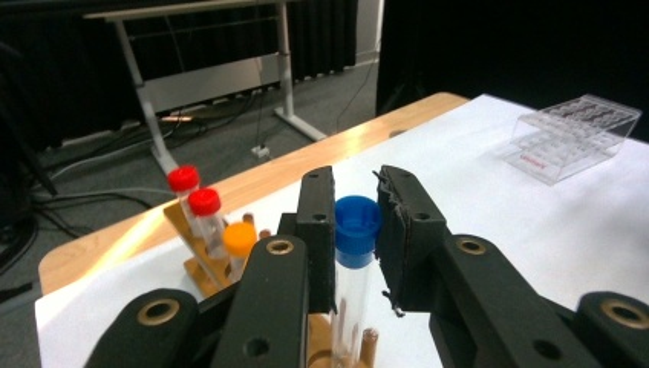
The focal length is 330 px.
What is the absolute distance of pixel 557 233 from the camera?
0.38 meters

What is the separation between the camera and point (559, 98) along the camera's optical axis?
3.308 ft

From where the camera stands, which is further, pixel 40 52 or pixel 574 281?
pixel 40 52

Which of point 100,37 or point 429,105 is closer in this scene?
point 429,105

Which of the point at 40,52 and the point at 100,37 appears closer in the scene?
the point at 40,52

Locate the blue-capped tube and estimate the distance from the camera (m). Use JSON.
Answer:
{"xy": [357, 223], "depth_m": 0.097}

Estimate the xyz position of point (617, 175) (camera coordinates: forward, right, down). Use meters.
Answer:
(0.469, 0.417, -0.013)

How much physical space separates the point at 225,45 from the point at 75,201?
1.18m

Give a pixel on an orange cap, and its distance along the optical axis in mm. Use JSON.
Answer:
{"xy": [239, 236], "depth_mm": 204}

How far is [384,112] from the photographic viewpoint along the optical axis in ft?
5.70

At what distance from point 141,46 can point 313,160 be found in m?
1.58

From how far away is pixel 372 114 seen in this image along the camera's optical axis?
2114mm

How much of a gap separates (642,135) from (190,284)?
1089mm

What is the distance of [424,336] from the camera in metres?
0.28

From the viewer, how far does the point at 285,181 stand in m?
0.50

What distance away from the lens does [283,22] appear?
1682 millimetres

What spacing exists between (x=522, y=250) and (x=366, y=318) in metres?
0.20

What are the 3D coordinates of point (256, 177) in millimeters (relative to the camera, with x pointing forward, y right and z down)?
(511, -104, -12)

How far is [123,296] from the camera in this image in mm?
319
